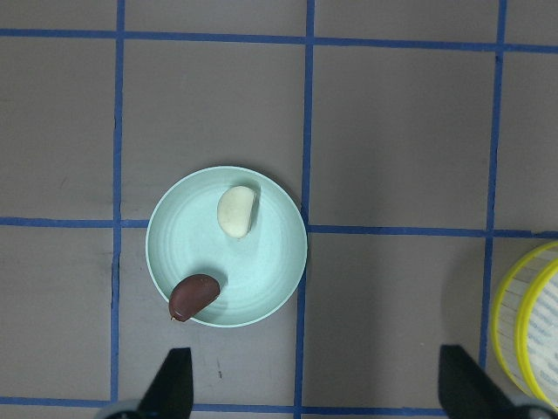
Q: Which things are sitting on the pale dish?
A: A cream-colored lump and a dark reddish-brown oval object
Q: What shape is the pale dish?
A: Round
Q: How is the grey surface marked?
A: It has dark blue lines crossing it in a grid.
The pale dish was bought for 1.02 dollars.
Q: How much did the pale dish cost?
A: The pale dish cost 1.02 dollars.
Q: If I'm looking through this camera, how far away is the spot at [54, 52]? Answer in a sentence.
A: It's about 517 mm away.
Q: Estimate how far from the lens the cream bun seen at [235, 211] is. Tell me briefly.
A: About 484 mm from the camera.
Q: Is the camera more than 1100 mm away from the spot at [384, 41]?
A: No.
